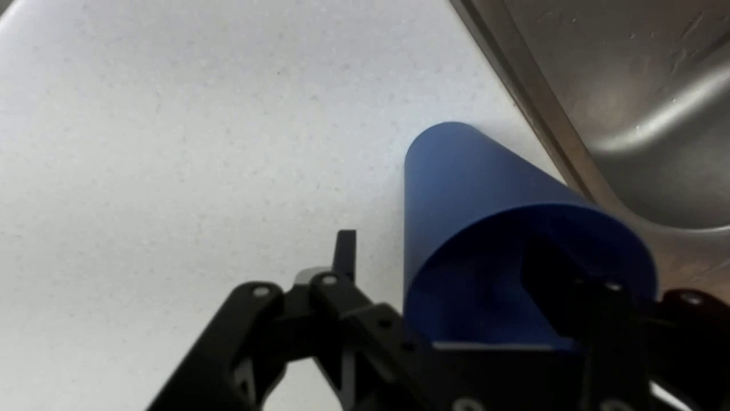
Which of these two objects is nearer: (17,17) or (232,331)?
(232,331)

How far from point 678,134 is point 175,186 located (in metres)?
0.497

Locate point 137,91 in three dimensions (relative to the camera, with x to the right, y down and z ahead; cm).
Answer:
(-14.2, -7.2, 25.9)

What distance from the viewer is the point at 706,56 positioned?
445 millimetres

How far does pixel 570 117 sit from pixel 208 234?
39.1 centimetres

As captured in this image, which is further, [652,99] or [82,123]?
[652,99]

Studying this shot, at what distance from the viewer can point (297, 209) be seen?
29.6 centimetres

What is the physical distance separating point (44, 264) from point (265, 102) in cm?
21.5

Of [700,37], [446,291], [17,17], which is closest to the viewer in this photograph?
[446,291]

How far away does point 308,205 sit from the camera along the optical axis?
0.295 m

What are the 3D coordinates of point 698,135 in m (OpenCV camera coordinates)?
(0.343, -0.075, 0.435)

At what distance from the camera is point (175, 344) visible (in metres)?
0.351

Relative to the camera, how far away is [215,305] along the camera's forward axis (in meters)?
0.333

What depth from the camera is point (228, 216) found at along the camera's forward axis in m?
0.298

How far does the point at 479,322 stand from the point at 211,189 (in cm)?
19.6

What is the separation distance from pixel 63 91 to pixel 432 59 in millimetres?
228

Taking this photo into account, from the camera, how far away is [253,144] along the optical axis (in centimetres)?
27.4

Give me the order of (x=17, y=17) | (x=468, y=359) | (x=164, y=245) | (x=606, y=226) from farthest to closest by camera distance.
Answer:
(x=164, y=245) > (x=17, y=17) > (x=606, y=226) > (x=468, y=359)

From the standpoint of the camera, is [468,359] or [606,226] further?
[606,226]

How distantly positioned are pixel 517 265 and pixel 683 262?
0.721ft

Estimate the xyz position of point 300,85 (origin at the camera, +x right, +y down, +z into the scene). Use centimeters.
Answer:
(-4.1, -7.5, 25.8)

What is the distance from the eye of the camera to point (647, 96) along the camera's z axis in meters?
0.460

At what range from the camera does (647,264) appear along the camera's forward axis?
139mm
